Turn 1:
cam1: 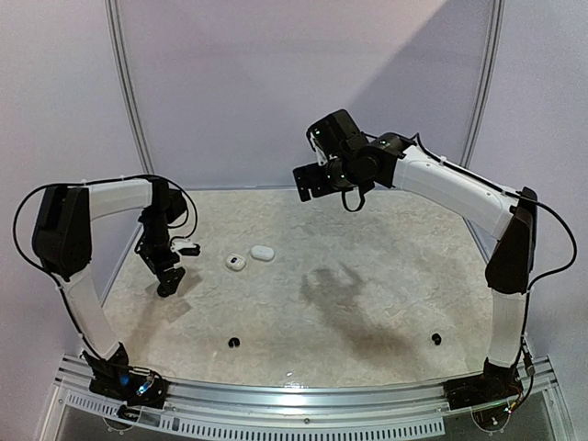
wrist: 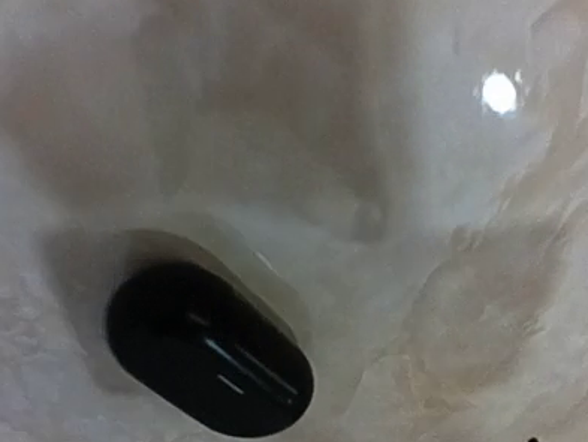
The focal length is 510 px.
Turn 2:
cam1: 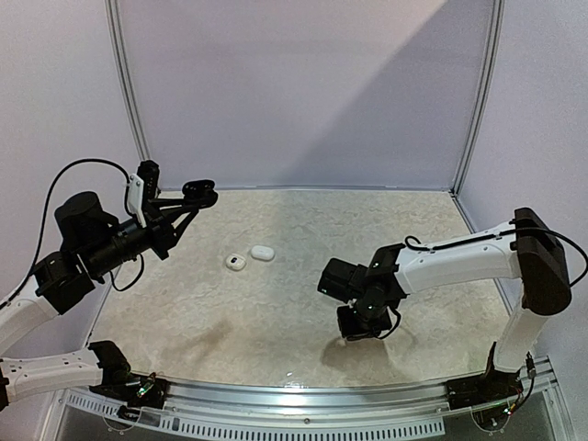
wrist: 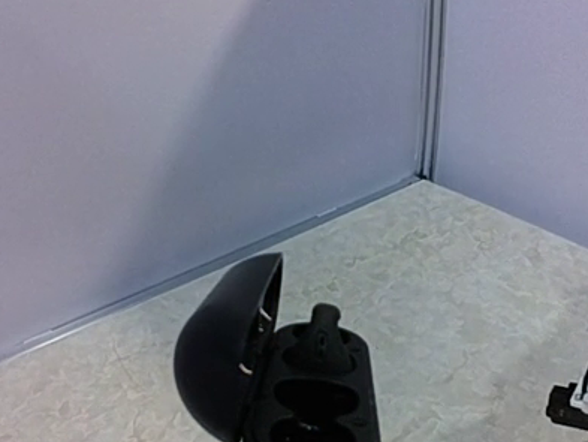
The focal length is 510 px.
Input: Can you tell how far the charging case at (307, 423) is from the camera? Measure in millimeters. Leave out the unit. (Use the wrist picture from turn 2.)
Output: 82
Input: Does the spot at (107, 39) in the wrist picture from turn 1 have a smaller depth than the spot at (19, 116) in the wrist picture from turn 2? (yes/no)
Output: yes
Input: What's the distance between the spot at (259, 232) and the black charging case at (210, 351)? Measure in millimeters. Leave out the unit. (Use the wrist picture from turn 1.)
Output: 32
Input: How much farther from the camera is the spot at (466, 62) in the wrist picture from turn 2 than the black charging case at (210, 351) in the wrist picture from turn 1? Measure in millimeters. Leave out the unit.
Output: 781
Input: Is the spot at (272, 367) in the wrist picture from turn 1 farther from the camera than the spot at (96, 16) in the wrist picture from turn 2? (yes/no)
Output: no
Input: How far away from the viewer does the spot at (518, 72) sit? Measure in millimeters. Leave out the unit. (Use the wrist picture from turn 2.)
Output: 822
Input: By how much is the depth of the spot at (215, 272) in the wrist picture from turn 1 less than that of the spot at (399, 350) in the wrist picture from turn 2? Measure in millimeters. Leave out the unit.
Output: 444
